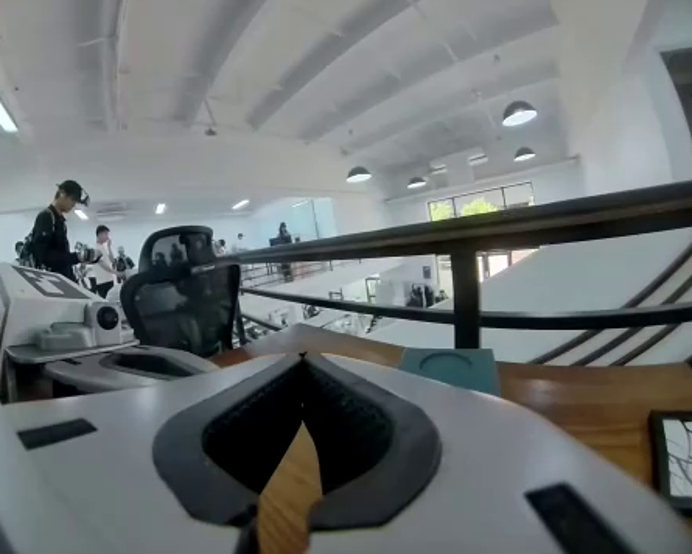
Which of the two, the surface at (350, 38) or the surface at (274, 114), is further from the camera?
The surface at (274, 114)

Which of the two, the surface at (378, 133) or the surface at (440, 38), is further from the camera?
The surface at (378, 133)

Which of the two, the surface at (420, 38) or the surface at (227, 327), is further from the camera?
The surface at (420, 38)

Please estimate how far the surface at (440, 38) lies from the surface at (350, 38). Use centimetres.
~139 cm

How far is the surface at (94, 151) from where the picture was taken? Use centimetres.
~223 cm

